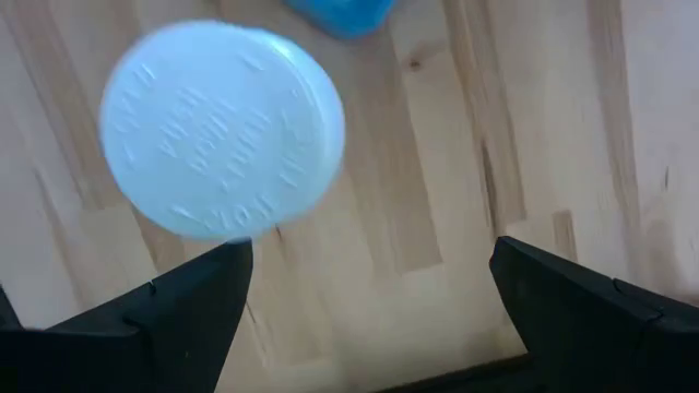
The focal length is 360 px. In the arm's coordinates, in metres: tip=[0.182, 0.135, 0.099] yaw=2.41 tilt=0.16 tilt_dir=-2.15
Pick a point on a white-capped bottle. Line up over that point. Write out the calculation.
White-capped bottle: at (224, 124)
Going straight down, the gripper lands at: (370, 190)
Gap right in the image ~ -0.036 m
Gap up in the image ~ 0.039 m
Image right, in the arm's axes = (cos(yaw), sin(yaw)) = (cos(2.41), sin(2.41)) = (-0.744, 0.668)
Image up, in the arm's axes = (-sin(yaw), cos(yaw)) = (-0.668, -0.744)
Move = gap right * image right + gap up * image up = -0.036 * (-0.744, 0.668) + 0.039 * (-0.668, -0.744) = (0.001, -0.053) m
New position = tip + move = (0.182, 0.135) + (0.001, -0.053) = (0.183, 0.082) m
Distance to move = sqrt(0.001**2 + (-0.053)**2) = 0.053 m
Lined up already (within 0.02 m)? 0.053 >= 0.02, so no
